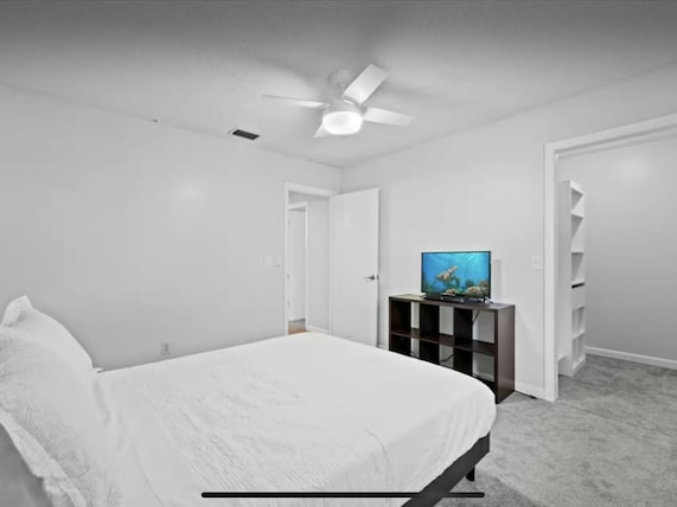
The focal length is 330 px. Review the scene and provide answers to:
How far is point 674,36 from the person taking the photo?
196 centimetres

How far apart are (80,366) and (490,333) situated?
3234 millimetres

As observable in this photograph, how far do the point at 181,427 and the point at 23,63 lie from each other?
2671 millimetres

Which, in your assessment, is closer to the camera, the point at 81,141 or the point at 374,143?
the point at 81,141

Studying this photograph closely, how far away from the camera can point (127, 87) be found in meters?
2.57

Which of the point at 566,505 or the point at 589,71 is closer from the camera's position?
the point at 566,505

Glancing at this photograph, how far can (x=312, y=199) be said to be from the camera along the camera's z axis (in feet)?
18.4

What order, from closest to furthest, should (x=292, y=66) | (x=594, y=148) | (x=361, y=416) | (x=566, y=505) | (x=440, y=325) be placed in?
(x=361, y=416) → (x=566, y=505) → (x=292, y=66) → (x=594, y=148) → (x=440, y=325)

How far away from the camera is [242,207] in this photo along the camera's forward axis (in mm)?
3852

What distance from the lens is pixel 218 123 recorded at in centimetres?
327

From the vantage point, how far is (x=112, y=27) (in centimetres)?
191

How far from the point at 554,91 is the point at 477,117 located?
652 millimetres

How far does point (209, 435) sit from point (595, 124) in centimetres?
336

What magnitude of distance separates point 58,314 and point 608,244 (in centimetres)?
593

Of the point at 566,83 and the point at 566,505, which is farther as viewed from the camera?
the point at 566,83

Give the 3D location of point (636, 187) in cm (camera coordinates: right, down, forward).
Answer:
(359, -79, 392)

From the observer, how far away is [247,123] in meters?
3.26

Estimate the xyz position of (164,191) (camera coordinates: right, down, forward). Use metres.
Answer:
(-1.72, -0.62, 3.30)

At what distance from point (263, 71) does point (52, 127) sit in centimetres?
186

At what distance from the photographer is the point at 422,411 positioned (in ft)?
4.60

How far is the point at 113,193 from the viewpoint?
3.00 m

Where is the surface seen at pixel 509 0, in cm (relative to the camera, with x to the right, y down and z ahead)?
(88, -130, 168)

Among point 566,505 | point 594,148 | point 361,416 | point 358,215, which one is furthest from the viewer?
point 358,215
